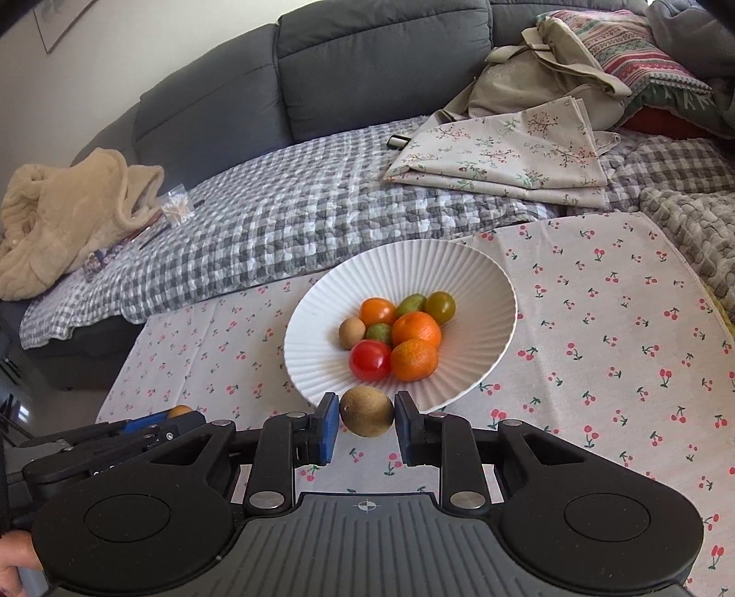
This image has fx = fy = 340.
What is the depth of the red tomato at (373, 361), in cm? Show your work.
Physical size ≈ 3.5 cm
Opposite edges: (348, 361), (390, 362)
Size in pixels = √((390 - 348)² + (362 - 361)²) = 42 px
Depth = focal length × physical size / size in pixels = 340 × 3.5 / 42 = 28.3 cm
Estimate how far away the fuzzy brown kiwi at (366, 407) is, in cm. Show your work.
Physical size ≈ 2.1 cm
Opposite edges: (366, 386), (366, 437)
Size in pixels = 437 - 386 = 51 px
Depth = focal length × physical size / size in pixels = 340 × 2.1 / 51 = 14.0 cm
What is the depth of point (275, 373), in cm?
35.6
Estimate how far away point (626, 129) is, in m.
0.399
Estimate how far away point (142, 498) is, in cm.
4.9
